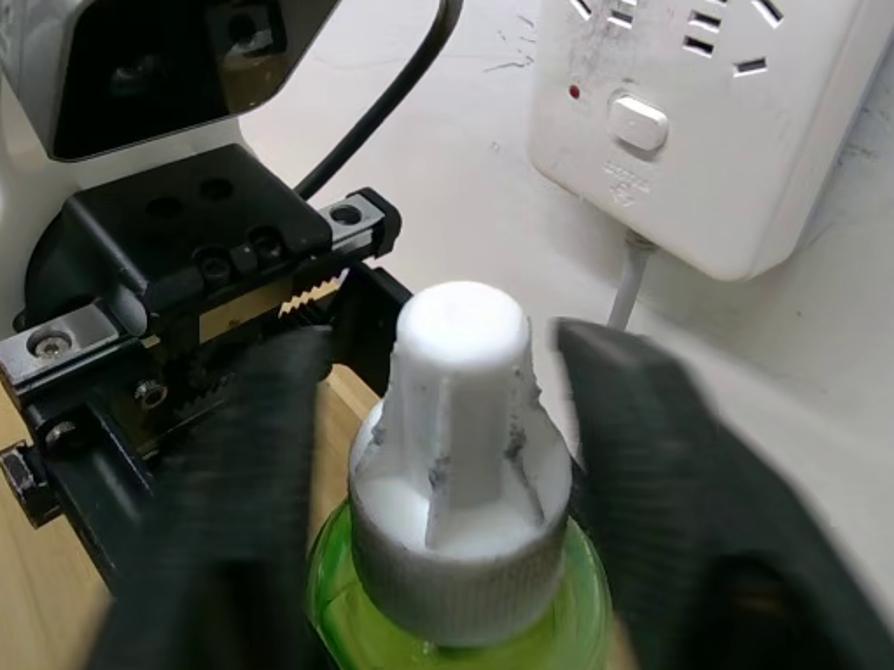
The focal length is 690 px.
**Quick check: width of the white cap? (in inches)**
about 1.1 in

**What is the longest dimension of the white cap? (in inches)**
about 1.8 in

